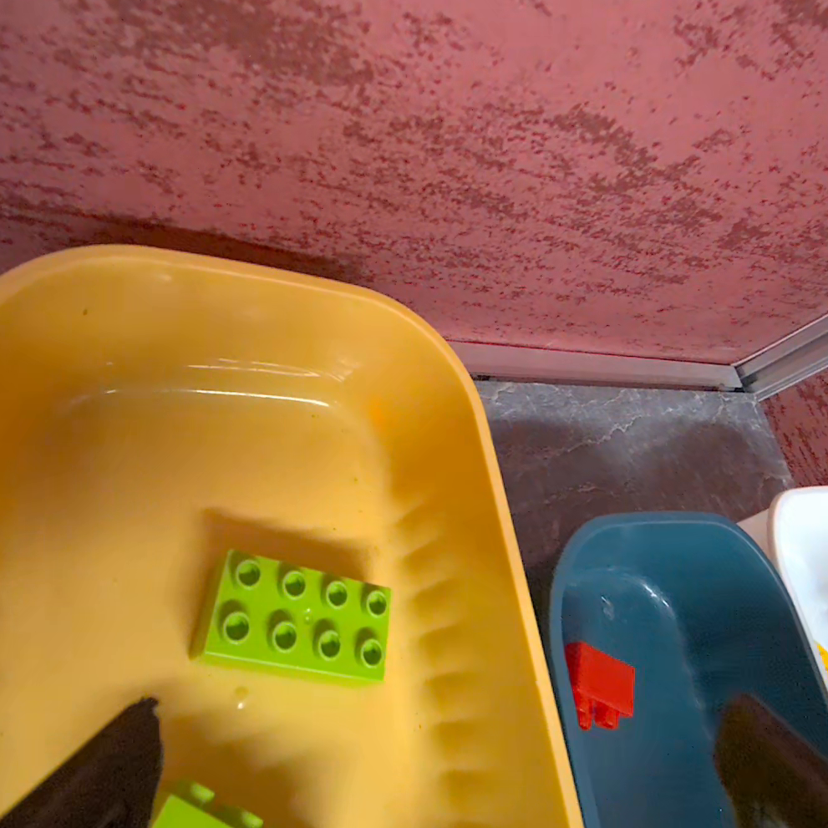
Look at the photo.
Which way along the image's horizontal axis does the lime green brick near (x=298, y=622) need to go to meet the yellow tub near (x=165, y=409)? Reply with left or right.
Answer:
left
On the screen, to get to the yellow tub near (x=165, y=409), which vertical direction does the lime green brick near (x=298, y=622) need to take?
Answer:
up
